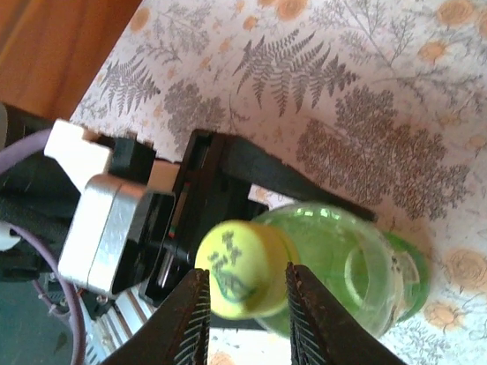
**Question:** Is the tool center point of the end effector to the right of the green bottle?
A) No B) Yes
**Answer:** A)

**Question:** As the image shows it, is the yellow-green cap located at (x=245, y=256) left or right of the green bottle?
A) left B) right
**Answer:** A)

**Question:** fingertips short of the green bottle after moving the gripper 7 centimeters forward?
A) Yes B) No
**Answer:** B)

